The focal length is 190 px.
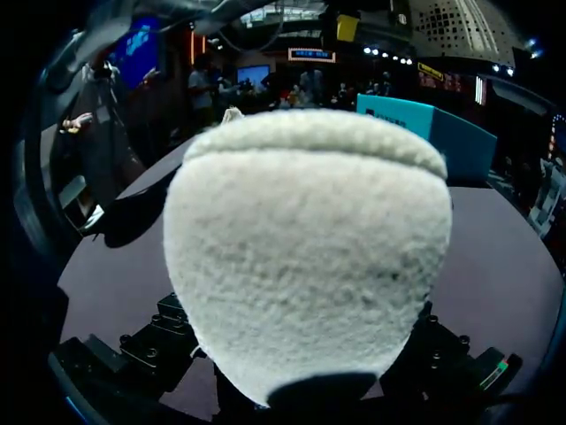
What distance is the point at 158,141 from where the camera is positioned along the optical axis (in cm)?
197.3

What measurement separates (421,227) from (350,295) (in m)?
0.022

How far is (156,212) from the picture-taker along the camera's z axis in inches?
8.65

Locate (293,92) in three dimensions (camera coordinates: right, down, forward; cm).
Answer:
(-3.1, -174.7, 218.5)

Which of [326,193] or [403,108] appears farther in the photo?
[403,108]

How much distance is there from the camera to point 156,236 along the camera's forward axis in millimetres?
179

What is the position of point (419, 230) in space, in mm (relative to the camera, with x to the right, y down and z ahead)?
(26, 3, 33)

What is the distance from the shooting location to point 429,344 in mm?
45

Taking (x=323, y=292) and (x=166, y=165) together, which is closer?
(x=323, y=292)

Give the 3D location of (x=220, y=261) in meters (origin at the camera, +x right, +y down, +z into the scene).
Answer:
(-0.017, 0.010, 0.038)

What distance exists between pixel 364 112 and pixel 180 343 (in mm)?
614

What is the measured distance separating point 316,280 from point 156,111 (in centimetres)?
390.4

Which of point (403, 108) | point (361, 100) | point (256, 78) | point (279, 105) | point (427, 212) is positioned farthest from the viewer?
point (256, 78)

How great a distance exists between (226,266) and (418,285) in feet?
0.153

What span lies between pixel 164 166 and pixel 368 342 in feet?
1.752

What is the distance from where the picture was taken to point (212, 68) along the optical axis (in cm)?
220.6

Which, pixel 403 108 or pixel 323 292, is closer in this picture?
pixel 323 292

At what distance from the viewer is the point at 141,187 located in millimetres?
300

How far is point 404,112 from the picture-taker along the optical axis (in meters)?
0.294

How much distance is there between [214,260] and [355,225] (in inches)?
1.22

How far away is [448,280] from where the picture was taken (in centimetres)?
12.4

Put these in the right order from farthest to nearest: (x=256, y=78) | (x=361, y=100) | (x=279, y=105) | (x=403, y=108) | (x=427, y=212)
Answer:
(x=256, y=78), (x=279, y=105), (x=361, y=100), (x=403, y=108), (x=427, y=212)

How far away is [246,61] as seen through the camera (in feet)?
11.111
